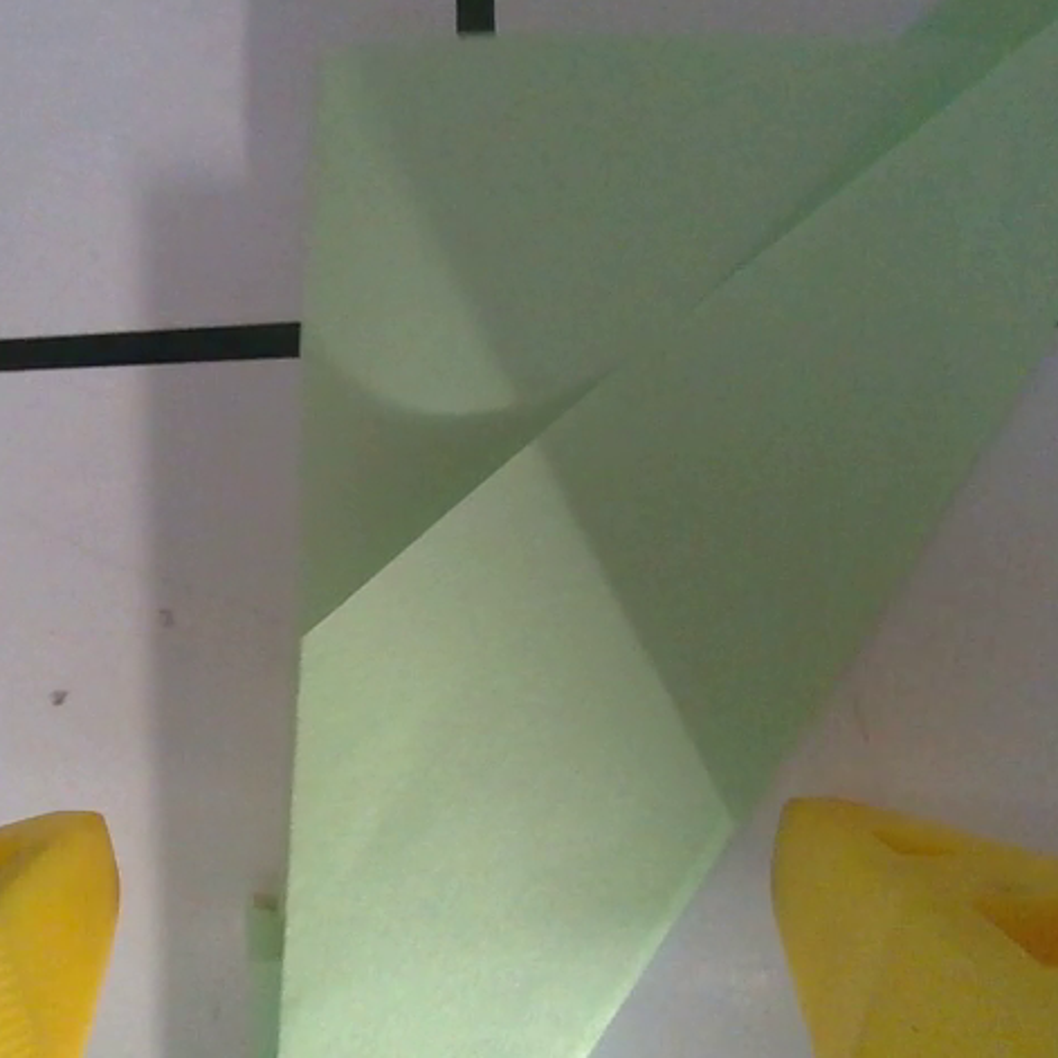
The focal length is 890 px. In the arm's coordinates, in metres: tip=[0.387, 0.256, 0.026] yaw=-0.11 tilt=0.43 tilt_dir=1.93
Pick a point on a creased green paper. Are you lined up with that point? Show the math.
Creased green paper: pixel (600, 612)
Going straight down, the gripper lands at: (453, 824)
Offset right in the image ≈ 0.017 m
Offset up in the image ≈ 0.024 m
Image right, in the arm's axes = (cos(yaw), sin(yaw)) = (cos(-0.11), sin(-0.11)) = (0.994, -0.110)
Image up, in the arm's axes = (-sin(yaw), cos(yaw)) = (0.110, 0.994)
Move = offset right × image right + offset up × image up = 0.017 × (0.994, -0.110) + 0.024 × (0.110, 0.994) = (0.020, 0.022) m
New position = tip + move = (0.387, 0.256) + (0.020, 0.022) = (0.407, 0.278) m
Distance to move = √(0.020² + 0.022²) = 0.030 m
Lined up (within 0.02 m)? 0.030 ≥ 0.02, so no
